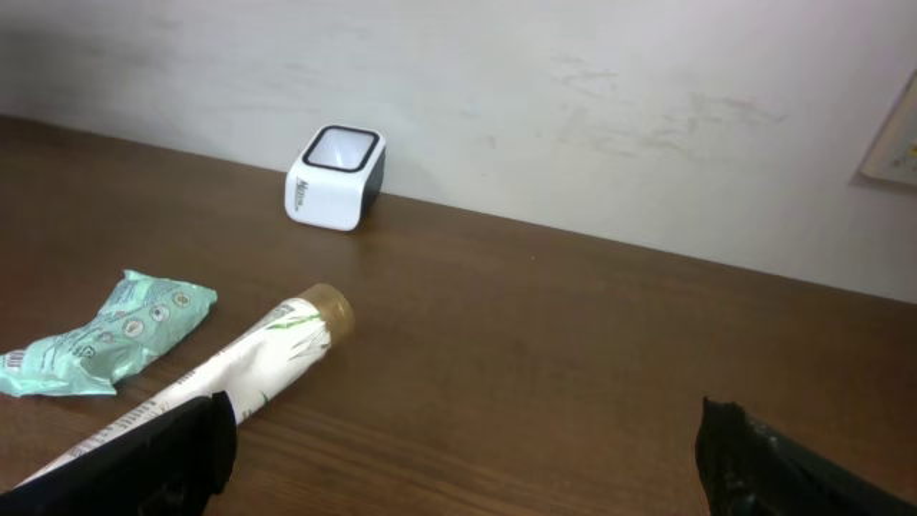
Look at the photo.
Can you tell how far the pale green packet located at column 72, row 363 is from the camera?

around 23.9 cm

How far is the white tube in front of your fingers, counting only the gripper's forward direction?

around 15.6 cm

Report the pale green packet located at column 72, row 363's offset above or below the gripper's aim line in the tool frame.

down 7.8 cm

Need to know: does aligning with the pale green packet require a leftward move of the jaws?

yes

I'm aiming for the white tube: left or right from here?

left

